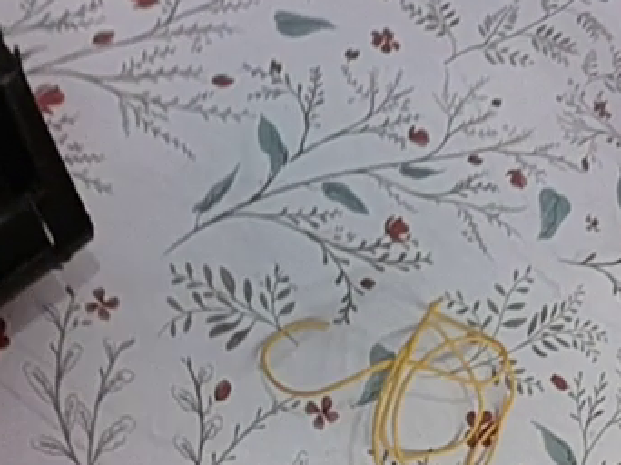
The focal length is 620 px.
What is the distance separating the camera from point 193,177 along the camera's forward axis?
0.841ft

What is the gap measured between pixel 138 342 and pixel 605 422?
0.210 m

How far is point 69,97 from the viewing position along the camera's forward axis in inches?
10.11

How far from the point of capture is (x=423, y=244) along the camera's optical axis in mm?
271

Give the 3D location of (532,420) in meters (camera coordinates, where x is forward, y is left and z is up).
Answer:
(0.249, -0.096, -0.082)

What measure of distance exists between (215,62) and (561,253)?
192 mm

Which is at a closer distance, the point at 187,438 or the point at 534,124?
the point at 187,438

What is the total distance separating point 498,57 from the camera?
33.6cm

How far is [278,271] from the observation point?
0.815ft

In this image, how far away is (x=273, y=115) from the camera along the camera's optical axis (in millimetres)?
278

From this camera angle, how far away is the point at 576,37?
0.368 metres

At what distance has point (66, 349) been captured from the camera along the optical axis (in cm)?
21.5

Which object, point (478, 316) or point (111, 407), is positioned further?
point (478, 316)

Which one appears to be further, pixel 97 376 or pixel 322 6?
pixel 322 6

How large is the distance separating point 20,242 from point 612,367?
0.860ft

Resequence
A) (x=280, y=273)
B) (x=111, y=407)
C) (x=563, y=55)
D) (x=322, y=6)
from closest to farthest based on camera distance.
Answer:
1. (x=111, y=407)
2. (x=280, y=273)
3. (x=322, y=6)
4. (x=563, y=55)

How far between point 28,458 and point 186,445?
0.058 meters

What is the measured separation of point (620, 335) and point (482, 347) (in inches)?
3.27

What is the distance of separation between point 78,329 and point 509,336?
0.593 feet

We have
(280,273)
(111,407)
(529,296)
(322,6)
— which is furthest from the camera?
(322,6)

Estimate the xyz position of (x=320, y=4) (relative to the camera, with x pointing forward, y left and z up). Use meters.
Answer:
(0.316, -0.003, 0.121)

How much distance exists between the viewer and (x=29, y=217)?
0.187 meters

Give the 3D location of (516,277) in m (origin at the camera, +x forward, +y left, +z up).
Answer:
(0.277, -0.096, -0.020)
